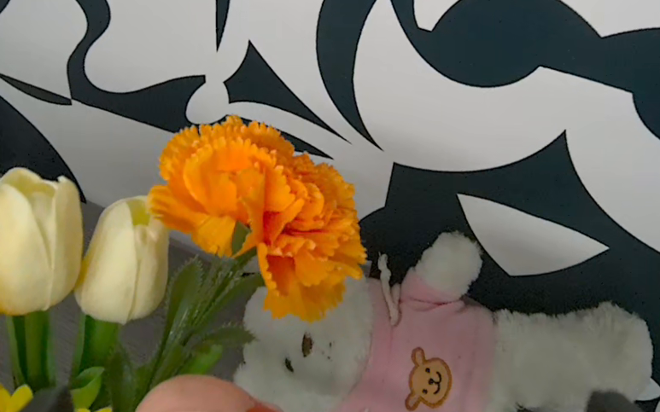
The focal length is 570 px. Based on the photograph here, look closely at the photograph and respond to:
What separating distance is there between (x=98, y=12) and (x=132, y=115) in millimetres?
103

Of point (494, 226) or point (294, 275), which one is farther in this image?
point (494, 226)

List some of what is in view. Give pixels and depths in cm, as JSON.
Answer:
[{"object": "teddy", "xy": [418, 373], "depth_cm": 45.0}]

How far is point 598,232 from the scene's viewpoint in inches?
17.08

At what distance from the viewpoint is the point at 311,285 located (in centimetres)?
19.1

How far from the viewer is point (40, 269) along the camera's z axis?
7.71 inches

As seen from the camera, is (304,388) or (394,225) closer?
(304,388)

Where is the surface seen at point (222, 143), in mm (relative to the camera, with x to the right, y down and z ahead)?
(-35, -20, 190)

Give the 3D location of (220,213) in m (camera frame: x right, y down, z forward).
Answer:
(-0.035, 0.001, 0.189)

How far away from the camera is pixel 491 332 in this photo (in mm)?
460

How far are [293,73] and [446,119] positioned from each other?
13.1 cm

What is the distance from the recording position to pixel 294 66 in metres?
0.46

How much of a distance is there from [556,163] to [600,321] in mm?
114

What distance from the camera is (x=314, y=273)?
0.19 metres

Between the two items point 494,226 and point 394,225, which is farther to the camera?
point 394,225

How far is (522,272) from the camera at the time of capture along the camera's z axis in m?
0.48

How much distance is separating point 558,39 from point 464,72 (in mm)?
70

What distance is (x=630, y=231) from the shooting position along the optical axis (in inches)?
16.60
